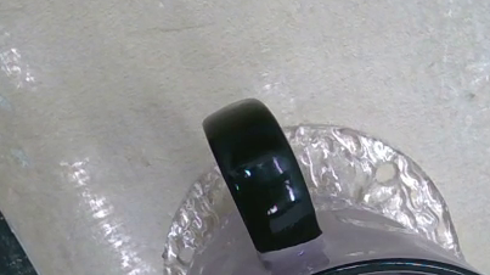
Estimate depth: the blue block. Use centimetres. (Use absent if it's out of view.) absent
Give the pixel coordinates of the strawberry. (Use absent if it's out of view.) absent
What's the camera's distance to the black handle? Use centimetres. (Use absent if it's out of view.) 10.8 centimetres
